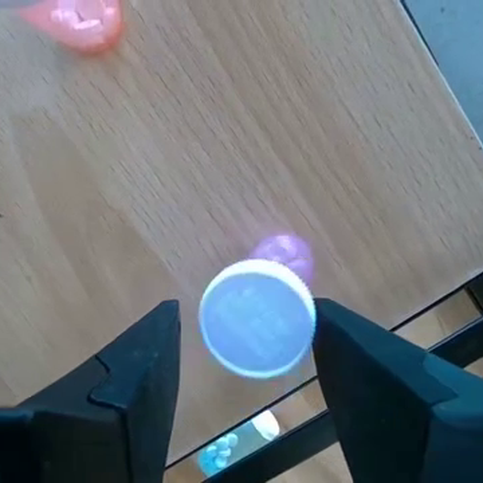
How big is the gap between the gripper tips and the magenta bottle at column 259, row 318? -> About 0.6 in from the magenta bottle at column 259, row 318.
